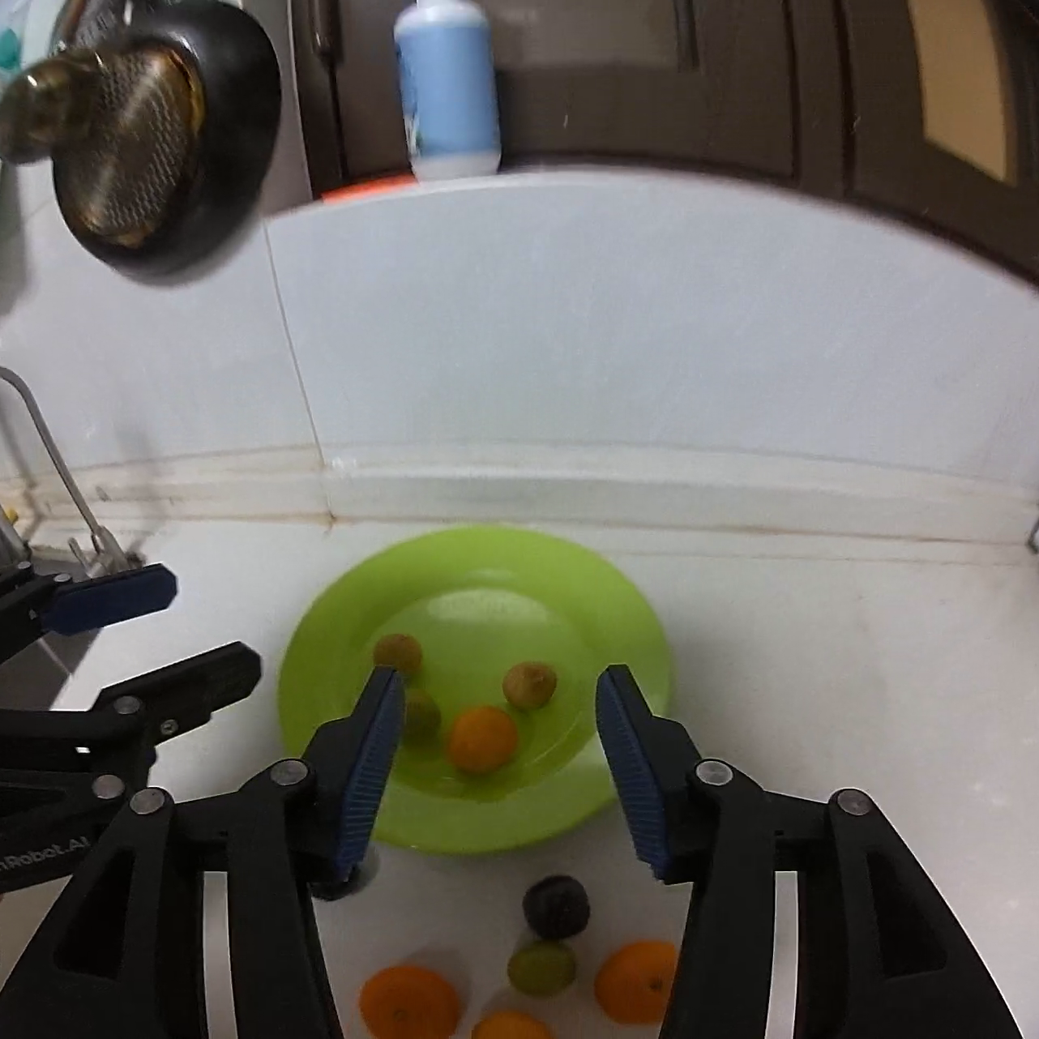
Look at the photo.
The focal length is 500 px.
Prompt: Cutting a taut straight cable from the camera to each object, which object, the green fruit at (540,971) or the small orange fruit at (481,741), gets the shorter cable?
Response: The green fruit.

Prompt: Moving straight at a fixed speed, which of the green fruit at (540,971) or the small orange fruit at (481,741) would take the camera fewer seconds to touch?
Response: The green fruit.

